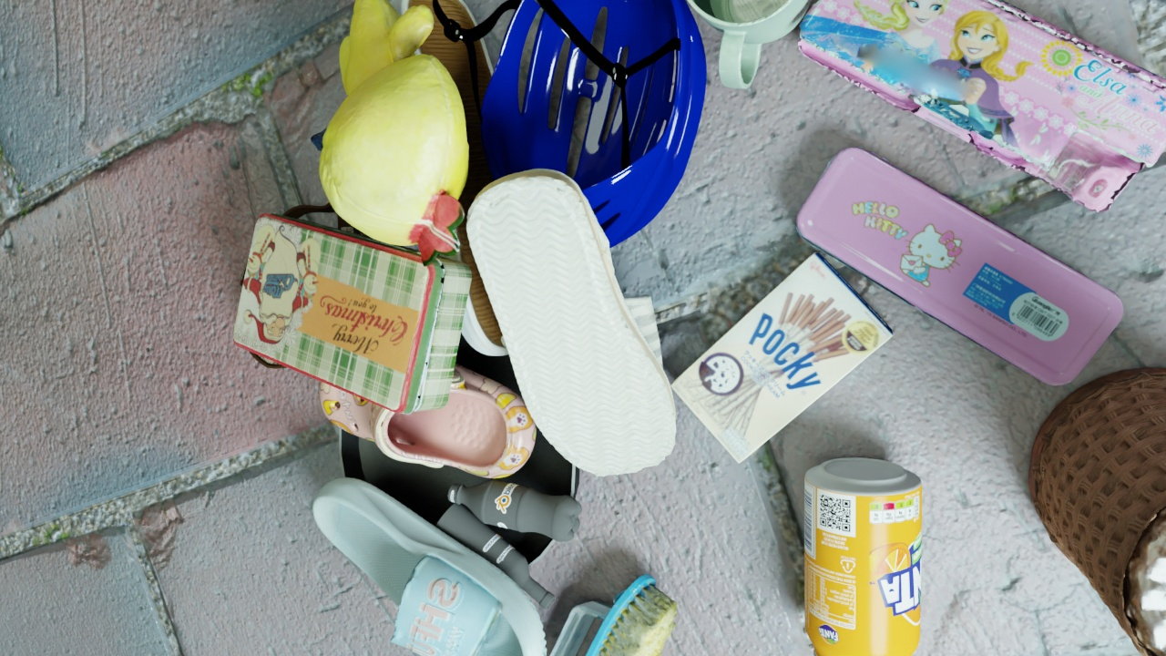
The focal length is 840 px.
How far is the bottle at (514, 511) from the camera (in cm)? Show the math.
Edge pixels: (447, 492), (579, 522)
Actual size across the line of sight ≈ 10.9 cm
Apparent size = √((579 − 447)² + (522 − 492)²) = 135 px
Depth = focal length × actual size / apparent size = 840 × 10.9 / 135 = 67.8 cm
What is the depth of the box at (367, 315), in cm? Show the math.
Edge pixels: (240, 289), (458, 345)
Actual size across the line of sight ≈ 17.1 cm
Apparent size = √((458 − 240)² + (345 − 289)²) = 225 px
Depth = focal length × actual size / apparent size = 840 × 17.1 / 225 = 63.8 cm
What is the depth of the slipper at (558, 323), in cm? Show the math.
Edge pixels: (504, 175), (631, 472)
Actual size across the line of sight ≈ 23.3 cm
Apparent size = √((631 − 504)² + (472 − 175)²) = 323 px
Depth = focal length × actual size / apparent size = 840 × 23.3 / 323 = 60.6 cm
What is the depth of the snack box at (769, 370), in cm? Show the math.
Edge pixels: (705, 428), (856, 291)
Actual size across the line of sight ≈ 15.2 cm
Apparent size = √((856 − 705)² + (428 − 291)²) = 204 px
Depth = focal length × actual size / apparent size = 840 × 15.2 / 204 = 62.6 cm
